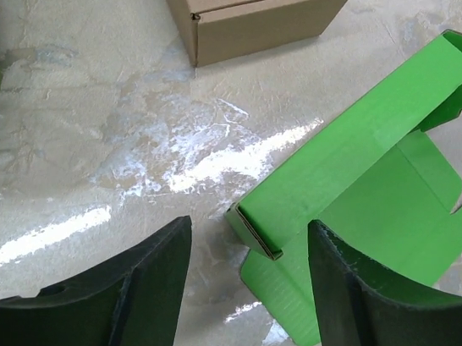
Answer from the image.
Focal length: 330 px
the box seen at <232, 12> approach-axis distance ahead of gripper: 0.087 metres
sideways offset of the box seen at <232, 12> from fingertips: left 0.008 metres
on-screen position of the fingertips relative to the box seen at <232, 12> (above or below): below
